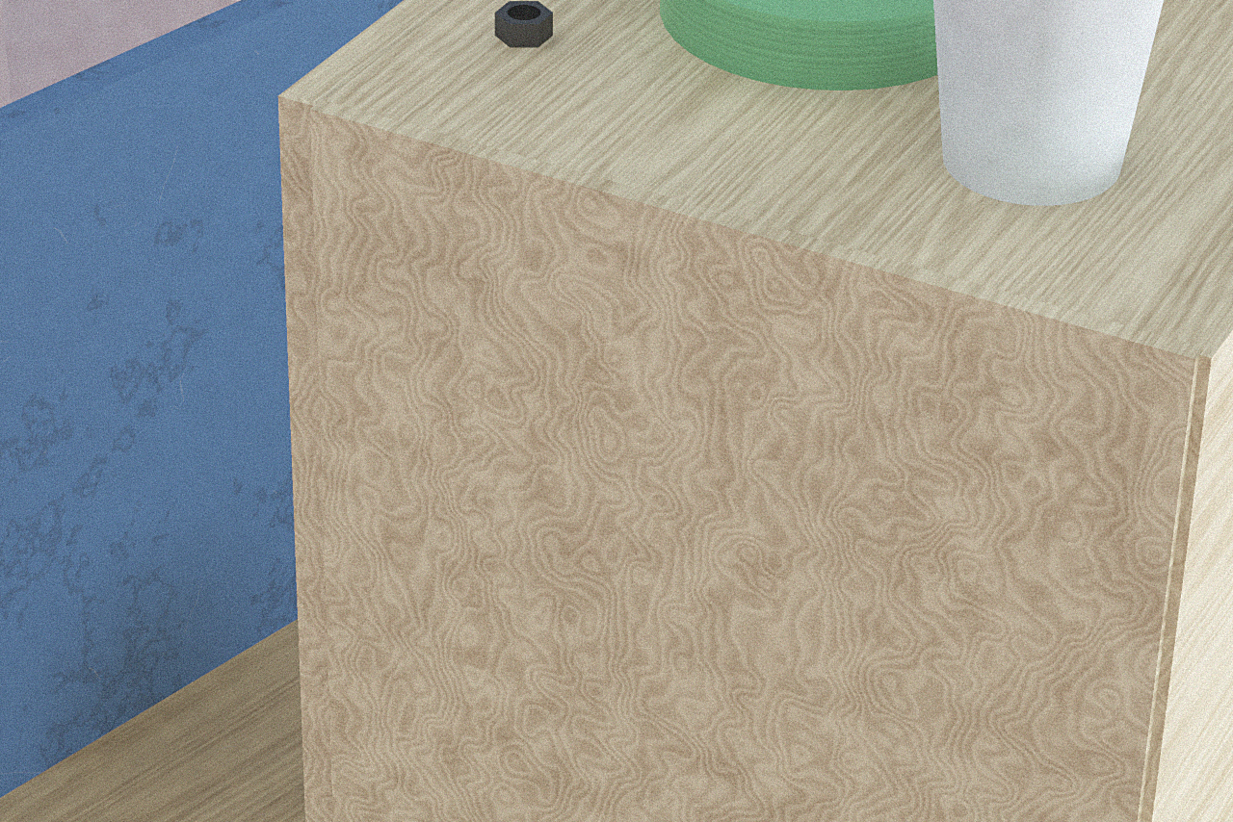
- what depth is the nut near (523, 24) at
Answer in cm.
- about 113.7 cm
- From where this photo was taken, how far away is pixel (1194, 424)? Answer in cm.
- about 100.9 cm
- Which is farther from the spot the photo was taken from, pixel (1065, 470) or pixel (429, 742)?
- pixel (429, 742)
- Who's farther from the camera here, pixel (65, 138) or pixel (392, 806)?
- pixel (65, 138)
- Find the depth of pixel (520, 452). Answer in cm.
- about 113.2 cm
